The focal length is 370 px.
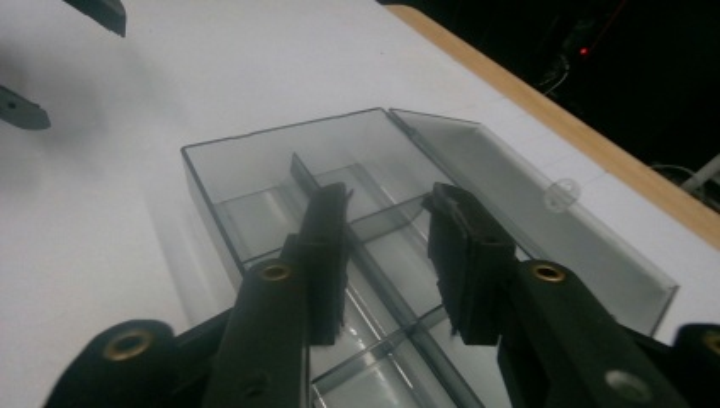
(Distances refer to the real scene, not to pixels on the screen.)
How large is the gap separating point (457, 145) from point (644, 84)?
152.2 cm

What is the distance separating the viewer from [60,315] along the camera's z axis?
0.157m

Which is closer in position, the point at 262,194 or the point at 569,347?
the point at 569,347

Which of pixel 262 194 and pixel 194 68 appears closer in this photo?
pixel 262 194

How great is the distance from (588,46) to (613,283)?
1854 millimetres

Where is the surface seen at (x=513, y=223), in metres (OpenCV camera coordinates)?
(0.104, 0.013, 0.249)

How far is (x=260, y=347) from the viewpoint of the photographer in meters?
0.054

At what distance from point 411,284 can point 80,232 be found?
172 millimetres

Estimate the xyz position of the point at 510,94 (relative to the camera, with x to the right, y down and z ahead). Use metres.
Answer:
(0.177, -0.128, 0.431)

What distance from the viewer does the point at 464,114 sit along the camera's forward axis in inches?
13.36

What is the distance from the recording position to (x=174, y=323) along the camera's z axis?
163 mm

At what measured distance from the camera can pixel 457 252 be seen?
0.081 metres

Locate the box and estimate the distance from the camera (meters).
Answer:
[255, 211], 0.215 meters

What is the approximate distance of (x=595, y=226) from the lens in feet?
0.874

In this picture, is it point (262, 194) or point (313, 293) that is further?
point (262, 194)

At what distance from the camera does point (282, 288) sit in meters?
0.066

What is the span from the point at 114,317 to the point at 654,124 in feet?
5.484

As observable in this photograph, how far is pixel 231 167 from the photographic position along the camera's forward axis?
20.4 centimetres
